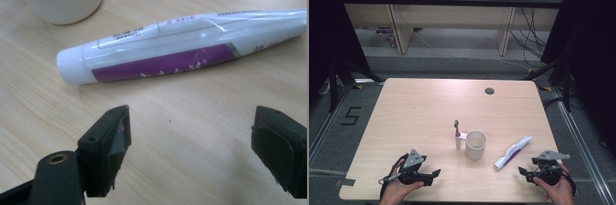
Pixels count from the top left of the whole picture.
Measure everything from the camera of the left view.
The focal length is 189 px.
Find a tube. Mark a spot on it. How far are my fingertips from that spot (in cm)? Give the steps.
Where the fingertips would meet: at (189, 115), depth ≈ 11.2 cm
Tube: at (199, 48), depth ≈ 13.4 cm
Forward = object depth - fingertip depth = 13.4 - 11.2 = 2.2 cm
Right of the fingertips ≈ 0.9 cm
Down from the fingertips ≈ -4.6 cm
Straight-line distance = √(forward² + right² + down²) = √(2.2² + 0.9² + (-4.6)²) = 5.2 cm
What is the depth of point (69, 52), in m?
0.13
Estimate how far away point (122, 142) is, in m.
0.09
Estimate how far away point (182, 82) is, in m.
0.15
